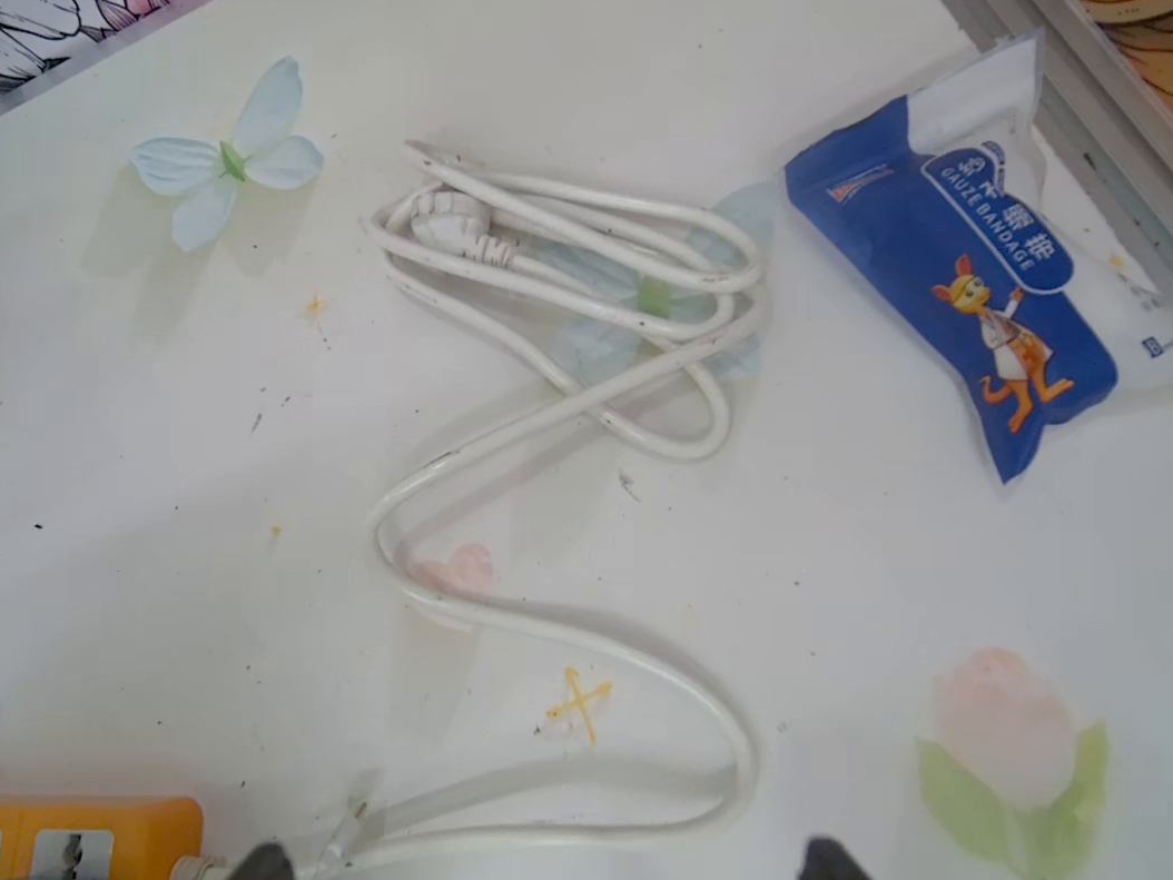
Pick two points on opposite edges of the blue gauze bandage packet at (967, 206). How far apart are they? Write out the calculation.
Real span ~ 13.0 cm
Opposite edges: (902, 97), (1088, 408)
Apparent span = sqrt((1088 - 902)**2 + (408 - 97)**2) = 362 px
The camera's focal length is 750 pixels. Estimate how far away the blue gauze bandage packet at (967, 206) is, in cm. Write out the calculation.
Depth = focal length * real span / apparent span = 750 * 13.0 / 362 = 26.9 cm
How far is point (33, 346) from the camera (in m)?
0.399
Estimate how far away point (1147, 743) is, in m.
0.243
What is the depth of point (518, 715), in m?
0.288
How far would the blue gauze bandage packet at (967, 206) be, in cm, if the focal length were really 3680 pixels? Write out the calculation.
Depth = focal length * real span / apparent span = 3680 * 13.0 / 362 = 132.2 cm
